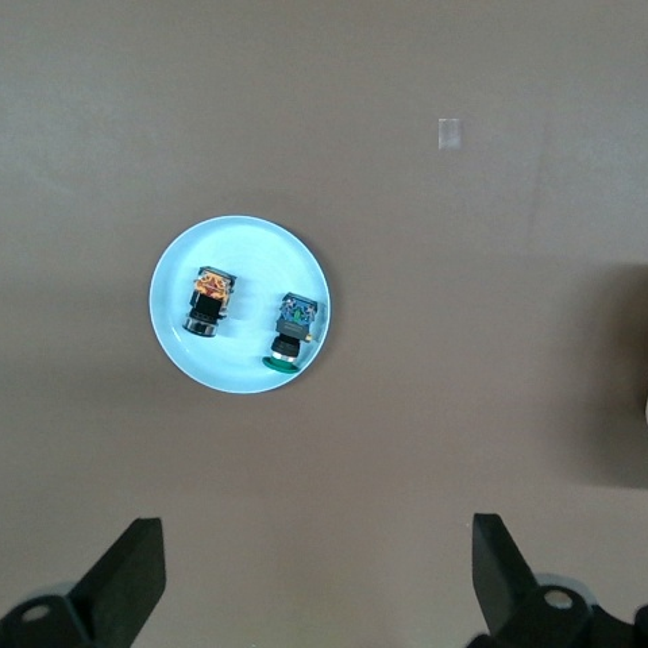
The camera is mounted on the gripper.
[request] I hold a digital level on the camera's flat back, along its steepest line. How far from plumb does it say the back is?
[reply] 78°
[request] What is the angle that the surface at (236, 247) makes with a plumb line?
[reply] 88°
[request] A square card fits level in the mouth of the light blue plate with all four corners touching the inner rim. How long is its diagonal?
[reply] 176 millimeters
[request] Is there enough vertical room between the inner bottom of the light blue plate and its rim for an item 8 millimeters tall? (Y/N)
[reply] Y
